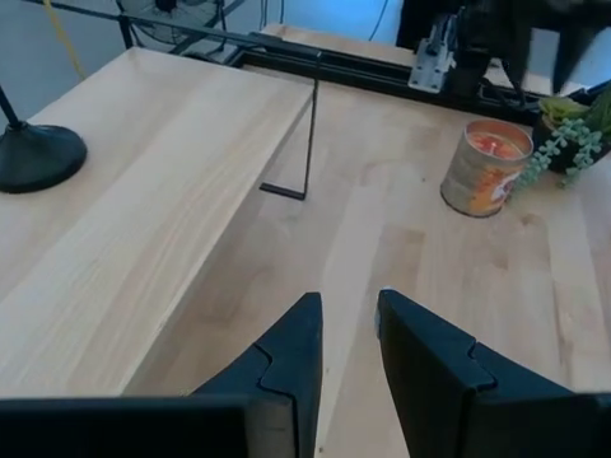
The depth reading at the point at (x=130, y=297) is 9 inches.
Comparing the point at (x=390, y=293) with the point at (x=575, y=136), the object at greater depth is the point at (x=575, y=136).
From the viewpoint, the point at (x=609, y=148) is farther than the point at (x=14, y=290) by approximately 11 inches.
